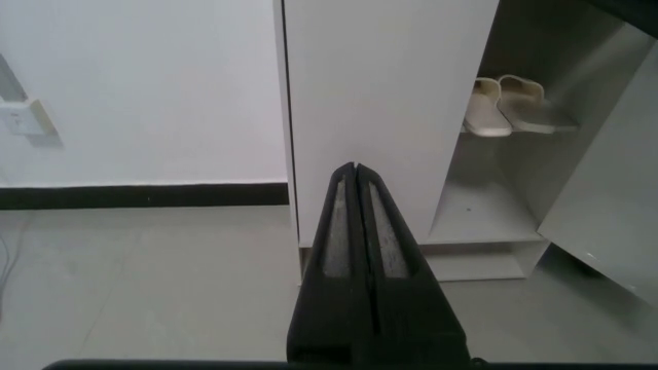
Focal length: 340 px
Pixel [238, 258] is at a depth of 73.1 cm.
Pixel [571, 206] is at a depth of 54.2 cm.
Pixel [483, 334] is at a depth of 61.9 cm.
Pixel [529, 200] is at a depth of 65.7 cm.
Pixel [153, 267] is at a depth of 71.2 cm.
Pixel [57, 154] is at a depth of 73.7 cm.
